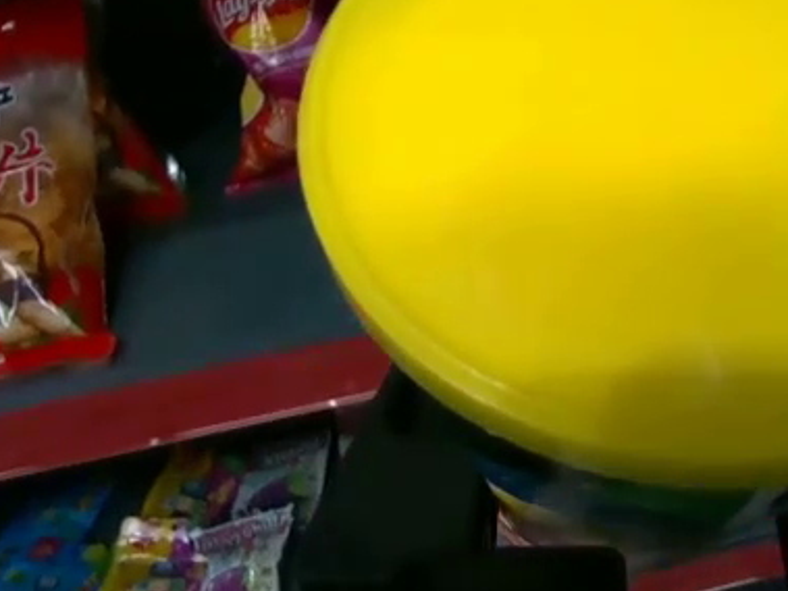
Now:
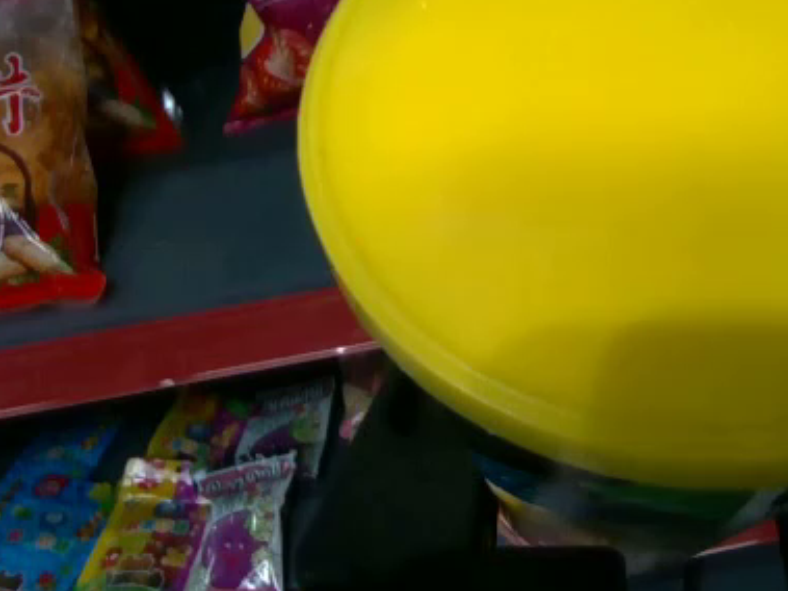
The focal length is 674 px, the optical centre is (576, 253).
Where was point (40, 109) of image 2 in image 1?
[53, 180]
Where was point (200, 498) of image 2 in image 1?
[197, 556]
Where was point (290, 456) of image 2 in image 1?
[286, 510]
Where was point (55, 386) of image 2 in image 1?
[65, 444]
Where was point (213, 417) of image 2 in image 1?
[209, 473]
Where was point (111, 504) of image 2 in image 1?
[105, 566]
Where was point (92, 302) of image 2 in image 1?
[101, 362]
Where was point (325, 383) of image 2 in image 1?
[321, 436]
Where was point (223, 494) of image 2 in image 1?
[220, 550]
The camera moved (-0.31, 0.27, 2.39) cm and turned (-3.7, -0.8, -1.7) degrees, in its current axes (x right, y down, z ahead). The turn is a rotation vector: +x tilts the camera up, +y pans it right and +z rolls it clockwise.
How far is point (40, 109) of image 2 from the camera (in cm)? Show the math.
Match in image 1: (53, 180)
Lens distortion: too large to triangulate
Depth by eye ≈ 39.1 cm
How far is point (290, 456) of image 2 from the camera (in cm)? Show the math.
Match in image 1: (286, 510)
Lens distortion: small
Corrected for the turn = (286, 510) rotated by (3.7, 0.8, 1.7) degrees = (297, 452)
Shift in x = 297 − 290 = 7 px, too small to triangulate
Depth by eye ≈ 71.5 cm
